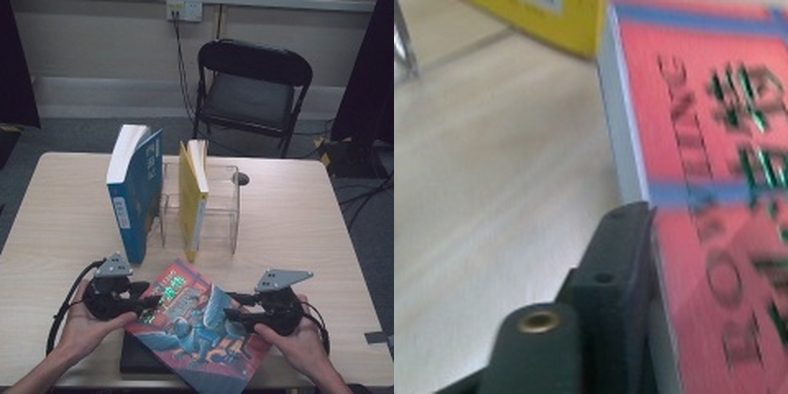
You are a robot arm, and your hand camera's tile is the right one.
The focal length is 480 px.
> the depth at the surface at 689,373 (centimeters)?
9.3 centimeters.
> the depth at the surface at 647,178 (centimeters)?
10.1 centimeters.
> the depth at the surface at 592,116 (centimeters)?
20.5 centimeters.
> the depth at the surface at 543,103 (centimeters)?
20.7 centimeters.
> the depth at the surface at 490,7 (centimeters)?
22.8 centimeters.
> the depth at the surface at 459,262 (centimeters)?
16.6 centimeters.
